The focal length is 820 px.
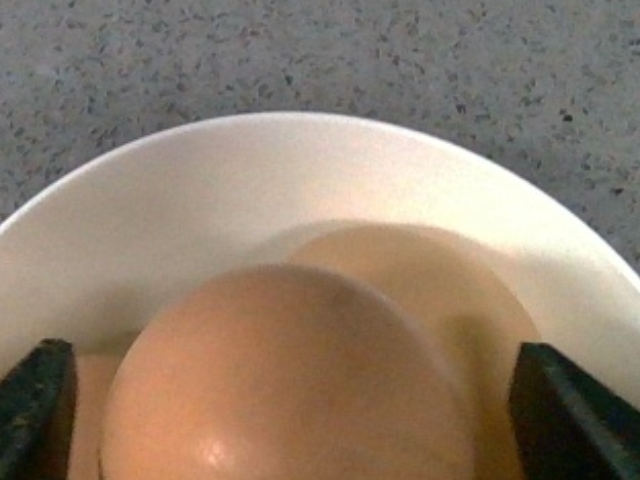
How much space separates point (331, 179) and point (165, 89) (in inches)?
2.98

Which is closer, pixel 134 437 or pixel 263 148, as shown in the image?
pixel 134 437

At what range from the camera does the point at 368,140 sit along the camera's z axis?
0.135 m

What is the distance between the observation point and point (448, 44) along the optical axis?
8.19 inches

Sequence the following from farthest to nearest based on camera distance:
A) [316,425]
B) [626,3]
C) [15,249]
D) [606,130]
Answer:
1. [626,3]
2. [606,130]
3. [15,249]
4. [316,425]

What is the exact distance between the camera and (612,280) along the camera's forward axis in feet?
0.409

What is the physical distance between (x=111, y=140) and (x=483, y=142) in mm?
87

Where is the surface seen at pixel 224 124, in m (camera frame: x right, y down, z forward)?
(-0.016, -0.019, 0.133)

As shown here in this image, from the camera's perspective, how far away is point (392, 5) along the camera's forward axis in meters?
0.214

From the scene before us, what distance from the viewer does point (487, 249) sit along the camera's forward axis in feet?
0.438

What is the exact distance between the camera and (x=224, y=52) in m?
0.204

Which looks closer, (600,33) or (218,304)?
(218,304)

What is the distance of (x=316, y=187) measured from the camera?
140 millimetres

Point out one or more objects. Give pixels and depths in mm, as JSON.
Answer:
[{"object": "egg", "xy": [286, 470], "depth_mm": 73}, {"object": "white bowl", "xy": [173, 181], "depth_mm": 136}]

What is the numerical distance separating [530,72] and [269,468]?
155 mm

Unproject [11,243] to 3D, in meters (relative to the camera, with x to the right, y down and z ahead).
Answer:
(-0.048, 0.001, 0.123)

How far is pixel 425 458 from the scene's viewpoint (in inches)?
3.19

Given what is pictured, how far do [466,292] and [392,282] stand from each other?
11 millimetres
